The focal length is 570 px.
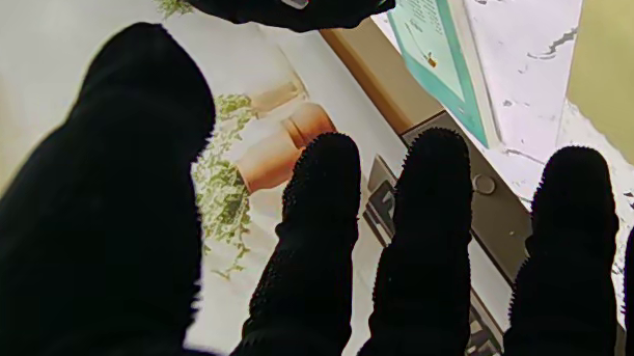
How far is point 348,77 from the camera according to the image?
77.6 centimetres

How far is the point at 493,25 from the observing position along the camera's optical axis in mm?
301

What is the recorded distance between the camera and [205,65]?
870 millimetres

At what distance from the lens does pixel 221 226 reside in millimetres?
719

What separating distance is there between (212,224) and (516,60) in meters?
0.500

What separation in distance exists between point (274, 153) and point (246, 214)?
8.8 centimetres

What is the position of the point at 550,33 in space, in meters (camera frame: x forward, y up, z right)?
(0.248, 0.067, 0.110)

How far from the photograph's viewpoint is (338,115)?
29.45 inches

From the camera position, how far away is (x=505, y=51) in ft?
1.001

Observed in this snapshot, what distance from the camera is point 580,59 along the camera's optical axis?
0.215 meters

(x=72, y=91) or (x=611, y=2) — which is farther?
(x=72, y=91)

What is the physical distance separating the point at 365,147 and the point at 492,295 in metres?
0.243

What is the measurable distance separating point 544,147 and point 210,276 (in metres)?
0.460

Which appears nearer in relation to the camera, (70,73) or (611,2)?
(611,2)

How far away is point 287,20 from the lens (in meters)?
0.325

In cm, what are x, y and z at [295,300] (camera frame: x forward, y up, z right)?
(10.9, -2.2, -0.3)

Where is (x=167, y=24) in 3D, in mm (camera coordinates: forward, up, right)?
(941, 247, -233)

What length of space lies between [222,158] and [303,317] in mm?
679

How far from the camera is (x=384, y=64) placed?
2.518 feet

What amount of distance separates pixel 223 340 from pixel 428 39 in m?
0.407
